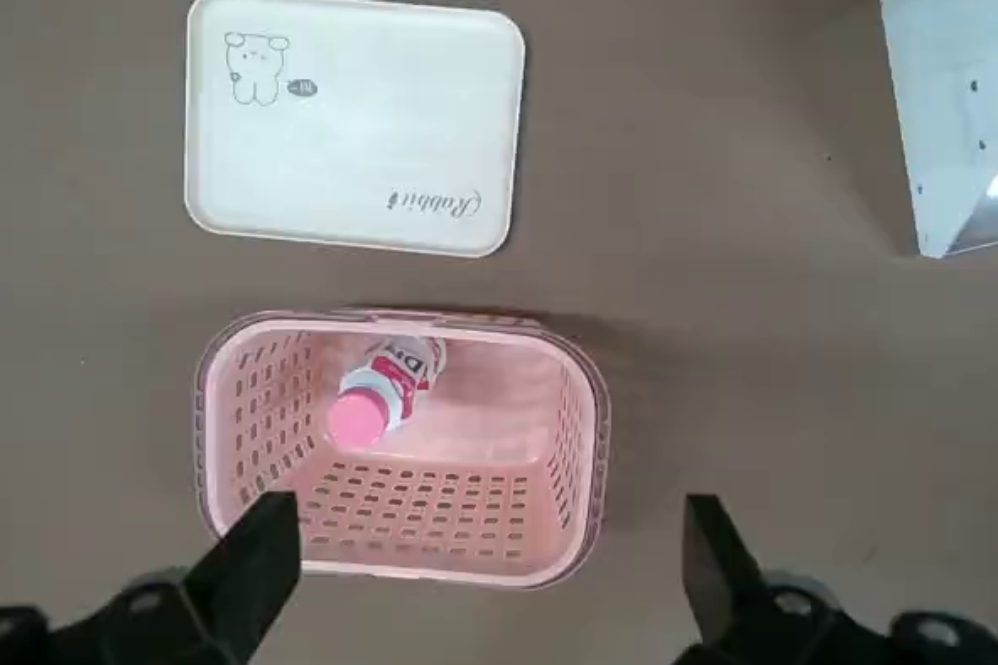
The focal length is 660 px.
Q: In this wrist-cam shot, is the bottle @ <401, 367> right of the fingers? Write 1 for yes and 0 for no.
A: 0
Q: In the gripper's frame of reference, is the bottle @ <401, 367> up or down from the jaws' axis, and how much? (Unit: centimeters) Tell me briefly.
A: Shift 5.1 centimetres down.
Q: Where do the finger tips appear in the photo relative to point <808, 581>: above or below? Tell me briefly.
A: In the photo, the finger tips are above point <808, 581>.
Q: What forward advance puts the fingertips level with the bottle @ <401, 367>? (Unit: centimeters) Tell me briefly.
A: Something like 33.9 centimetres.
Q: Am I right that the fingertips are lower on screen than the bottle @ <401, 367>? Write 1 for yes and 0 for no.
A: 1.
